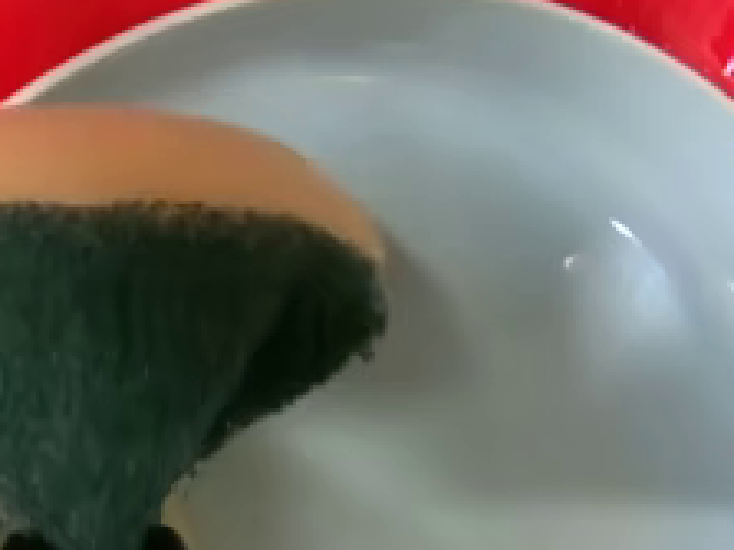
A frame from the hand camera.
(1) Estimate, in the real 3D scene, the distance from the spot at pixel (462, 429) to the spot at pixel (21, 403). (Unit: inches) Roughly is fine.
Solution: Looks like 4 inches.
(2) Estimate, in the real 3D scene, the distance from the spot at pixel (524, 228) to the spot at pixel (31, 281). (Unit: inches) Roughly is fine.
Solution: Looks like 4 inches.
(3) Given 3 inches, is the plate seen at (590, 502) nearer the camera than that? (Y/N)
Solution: N
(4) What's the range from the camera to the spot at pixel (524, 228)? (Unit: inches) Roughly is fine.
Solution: 7 inches or so.
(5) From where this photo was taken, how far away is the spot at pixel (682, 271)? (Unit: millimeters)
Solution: 182 millimeters from the camera.
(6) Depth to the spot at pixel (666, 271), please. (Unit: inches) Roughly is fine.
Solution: Roughly 7 inches from the viewpoint.
